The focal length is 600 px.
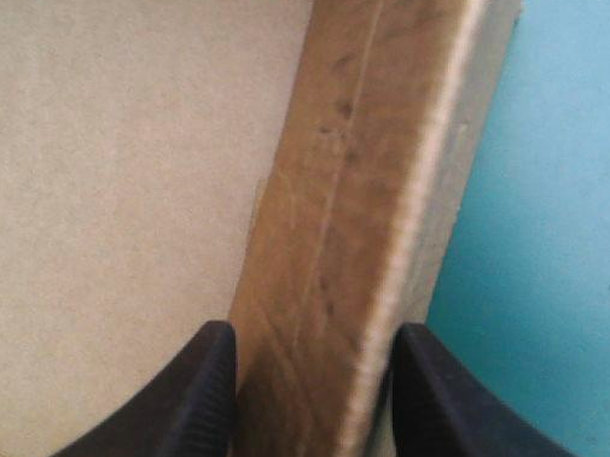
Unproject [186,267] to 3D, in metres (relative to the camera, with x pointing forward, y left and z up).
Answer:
(0.181, 0.036, -0.012)

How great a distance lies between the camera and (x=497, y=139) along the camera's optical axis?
0.162 meters

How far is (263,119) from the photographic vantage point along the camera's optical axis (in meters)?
0.170

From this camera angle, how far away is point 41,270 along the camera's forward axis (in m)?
0.196

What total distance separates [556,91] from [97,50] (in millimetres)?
137

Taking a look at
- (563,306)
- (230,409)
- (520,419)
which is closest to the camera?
(520,419)

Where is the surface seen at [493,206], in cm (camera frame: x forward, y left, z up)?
(16.3, -5.1, 0.6)

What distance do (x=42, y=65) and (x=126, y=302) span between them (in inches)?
3.20

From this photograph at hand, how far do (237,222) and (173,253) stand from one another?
2.5cm

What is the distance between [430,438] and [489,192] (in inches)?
3.43

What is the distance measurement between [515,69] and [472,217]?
41 millimetres

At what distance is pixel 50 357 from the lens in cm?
19.6

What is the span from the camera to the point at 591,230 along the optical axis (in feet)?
0.514

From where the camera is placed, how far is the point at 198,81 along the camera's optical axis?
17.8 centimetres

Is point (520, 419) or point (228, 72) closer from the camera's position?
point (520, 419)

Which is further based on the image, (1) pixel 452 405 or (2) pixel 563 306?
(2) pixel 563 306

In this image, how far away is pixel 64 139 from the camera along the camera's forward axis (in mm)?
192

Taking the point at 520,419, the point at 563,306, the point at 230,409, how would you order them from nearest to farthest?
1. the point at 520,419
2. the point at 230,409
3. the point at 563,306

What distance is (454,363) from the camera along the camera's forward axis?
0.330 ft

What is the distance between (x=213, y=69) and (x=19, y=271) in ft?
0.304

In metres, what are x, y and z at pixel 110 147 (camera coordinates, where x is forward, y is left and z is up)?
(0.188, 0.061, 0.026)

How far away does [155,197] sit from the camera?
0.184 metres

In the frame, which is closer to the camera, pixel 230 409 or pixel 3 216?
pixel 230 409
